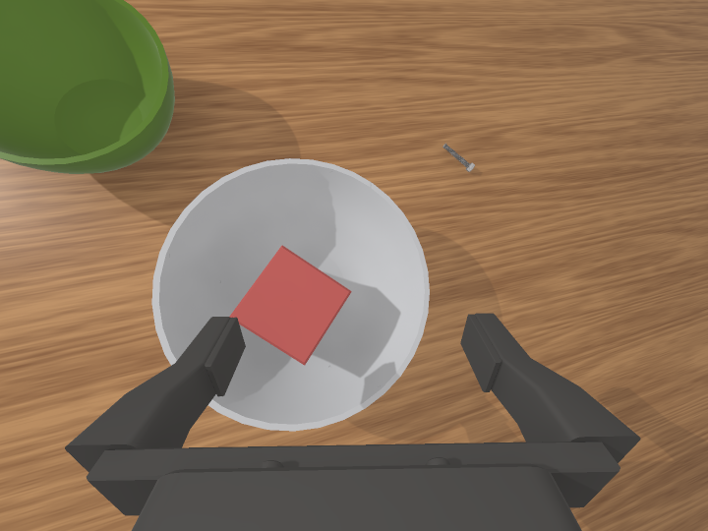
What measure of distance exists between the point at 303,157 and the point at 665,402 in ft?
1.168

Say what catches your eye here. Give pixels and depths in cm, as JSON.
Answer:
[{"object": "cube", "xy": [291, 305], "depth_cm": 13.6}, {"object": "bowl", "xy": [328, 238], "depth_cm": 18.9}, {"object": "bolt", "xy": [459, 158], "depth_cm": 22.1}]

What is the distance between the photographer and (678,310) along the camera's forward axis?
0.246m

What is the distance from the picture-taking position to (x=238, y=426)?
16.8 cm

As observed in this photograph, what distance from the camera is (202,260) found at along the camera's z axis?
0.154 m

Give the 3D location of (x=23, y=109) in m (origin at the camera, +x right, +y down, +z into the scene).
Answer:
(-0.192, -0.090, 0.159)

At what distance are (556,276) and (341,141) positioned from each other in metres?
0.206

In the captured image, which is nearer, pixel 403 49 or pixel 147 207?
pixel 147 207

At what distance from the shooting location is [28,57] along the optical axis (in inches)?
6.23

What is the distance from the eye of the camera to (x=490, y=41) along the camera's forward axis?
25.0 cm

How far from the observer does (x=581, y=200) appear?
243mm

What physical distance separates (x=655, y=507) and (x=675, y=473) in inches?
1.30

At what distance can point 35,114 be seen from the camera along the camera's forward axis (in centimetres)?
16.3

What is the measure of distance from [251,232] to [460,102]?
205 mm

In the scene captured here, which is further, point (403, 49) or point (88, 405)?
point (403, 49)

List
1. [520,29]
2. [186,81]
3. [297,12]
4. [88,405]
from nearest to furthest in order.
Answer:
[88,405], [186,81], [297,12], [520,29]

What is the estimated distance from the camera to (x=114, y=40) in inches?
6.56

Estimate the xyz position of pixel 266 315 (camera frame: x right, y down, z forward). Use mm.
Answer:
(-42, 24, 133)
